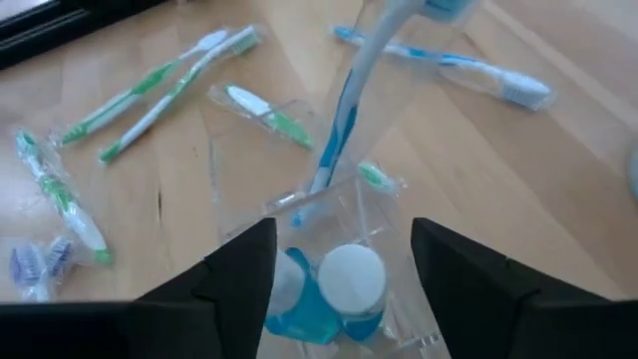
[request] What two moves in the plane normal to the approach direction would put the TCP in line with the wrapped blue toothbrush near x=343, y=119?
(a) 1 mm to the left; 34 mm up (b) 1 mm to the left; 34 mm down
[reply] (a) 1 mm to the left; 34 mm up
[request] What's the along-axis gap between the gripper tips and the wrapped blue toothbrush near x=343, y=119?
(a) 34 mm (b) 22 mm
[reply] (b) 22 mm
